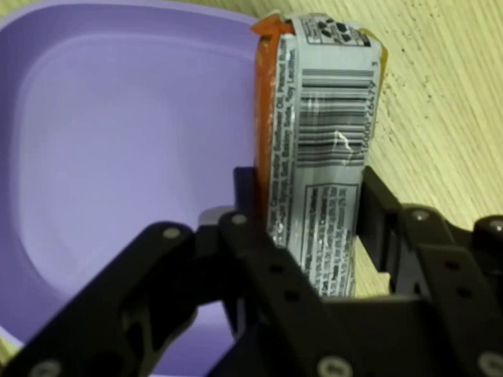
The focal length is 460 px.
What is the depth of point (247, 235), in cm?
11.6
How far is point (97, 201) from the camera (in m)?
0.25
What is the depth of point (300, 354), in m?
0.07
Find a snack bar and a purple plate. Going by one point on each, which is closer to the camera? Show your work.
Snack bar: at (317, 114), depth ≈ 14.9 cm
Purple plate: at (112, 158), depth ≈ 24.1 cm
Compare the depths: 14.9 < 24.1
Closer: snack bar
